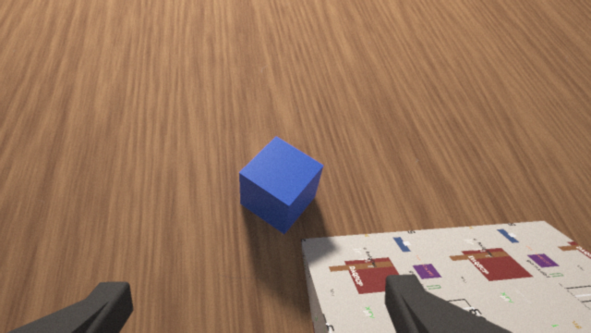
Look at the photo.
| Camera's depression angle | 54 degrees |
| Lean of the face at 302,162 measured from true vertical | 90 degrees |
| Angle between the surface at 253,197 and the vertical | 0 degrees |
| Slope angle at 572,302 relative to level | 31 degrees |
